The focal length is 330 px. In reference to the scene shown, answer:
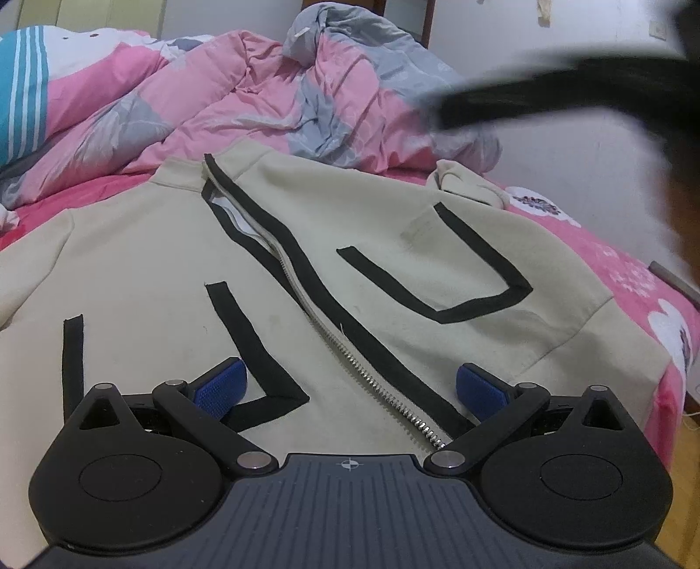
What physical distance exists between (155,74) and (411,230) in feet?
1.909

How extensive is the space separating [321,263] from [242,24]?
2.429 meters

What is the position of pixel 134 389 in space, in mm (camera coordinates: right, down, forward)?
(-100, 47, 121)

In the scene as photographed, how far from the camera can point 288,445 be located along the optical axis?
0.113m

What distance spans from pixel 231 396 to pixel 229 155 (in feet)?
1.180

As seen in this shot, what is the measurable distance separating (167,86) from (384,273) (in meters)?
0.556

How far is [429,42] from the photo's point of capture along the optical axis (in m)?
1.566

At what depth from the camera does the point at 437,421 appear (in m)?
0.123

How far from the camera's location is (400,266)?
0.256m

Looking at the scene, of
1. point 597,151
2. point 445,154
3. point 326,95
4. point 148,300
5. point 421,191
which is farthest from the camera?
point 597,151

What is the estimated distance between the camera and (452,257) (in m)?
0.270

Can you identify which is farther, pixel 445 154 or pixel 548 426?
pixel 445 154

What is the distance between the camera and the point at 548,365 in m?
0.178

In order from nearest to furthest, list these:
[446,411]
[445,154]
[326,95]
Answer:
1. [446,411]
2. [326,95]
3. [445,154]

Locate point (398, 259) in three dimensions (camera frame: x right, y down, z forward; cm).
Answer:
(3.9, -2.3, 26.6)

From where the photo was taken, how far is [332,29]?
0.579 metres

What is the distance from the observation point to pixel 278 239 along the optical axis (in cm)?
25.8

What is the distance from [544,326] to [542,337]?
0.013 meters

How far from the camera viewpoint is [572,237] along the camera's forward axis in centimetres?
46.3

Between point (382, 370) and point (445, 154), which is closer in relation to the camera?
point (382, 370)

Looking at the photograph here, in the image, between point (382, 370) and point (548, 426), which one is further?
point (382, 370)

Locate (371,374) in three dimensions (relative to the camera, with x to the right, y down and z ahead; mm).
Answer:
(9, 40, 148)

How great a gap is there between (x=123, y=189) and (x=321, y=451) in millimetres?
438
